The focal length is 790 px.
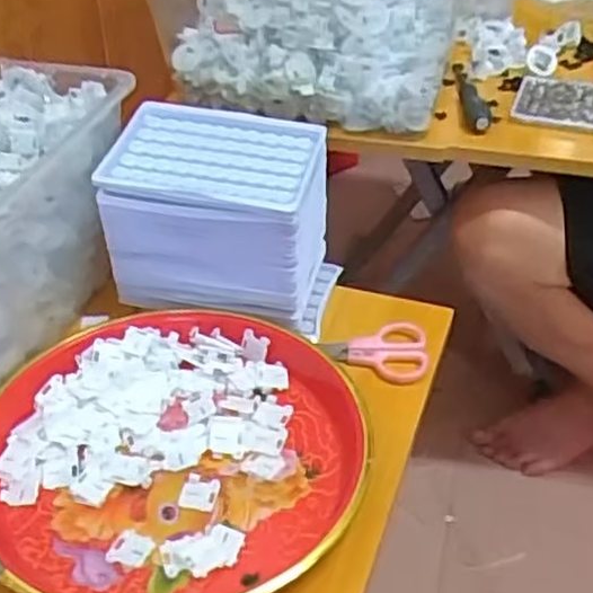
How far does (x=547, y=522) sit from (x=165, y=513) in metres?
0.728

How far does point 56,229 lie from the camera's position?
50.1 cm

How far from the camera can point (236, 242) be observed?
0.497 m

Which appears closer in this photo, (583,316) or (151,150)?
(151,150)

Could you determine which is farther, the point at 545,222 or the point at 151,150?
the point at 545,222

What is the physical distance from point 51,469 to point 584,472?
0.823 meters

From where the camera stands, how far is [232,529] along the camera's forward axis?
411mm

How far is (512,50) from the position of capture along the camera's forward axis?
34.66 inches

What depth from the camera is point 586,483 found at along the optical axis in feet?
3.474

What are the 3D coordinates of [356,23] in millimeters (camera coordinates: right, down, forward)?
(58, -265, 780)

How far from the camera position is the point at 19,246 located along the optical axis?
0.456 meters

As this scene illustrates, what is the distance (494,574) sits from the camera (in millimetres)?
959

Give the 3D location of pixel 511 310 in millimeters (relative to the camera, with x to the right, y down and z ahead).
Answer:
(231, 16, 867)

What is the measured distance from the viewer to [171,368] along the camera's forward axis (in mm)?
502

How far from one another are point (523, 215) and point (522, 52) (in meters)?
0.213

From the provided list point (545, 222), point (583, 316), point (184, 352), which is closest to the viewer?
point (184, 352)

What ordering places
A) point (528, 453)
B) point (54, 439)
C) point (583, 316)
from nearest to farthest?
point (54, 439), point (583, 316), point (528, 453)

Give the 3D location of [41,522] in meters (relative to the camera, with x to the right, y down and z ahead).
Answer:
(-0.139, 0.123, 0.418)

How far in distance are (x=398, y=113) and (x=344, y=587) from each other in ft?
1.635

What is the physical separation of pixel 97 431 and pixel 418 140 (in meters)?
0.447

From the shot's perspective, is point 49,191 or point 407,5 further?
point 407,5

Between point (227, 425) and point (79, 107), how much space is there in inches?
9.00

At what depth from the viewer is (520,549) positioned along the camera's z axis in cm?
98.4
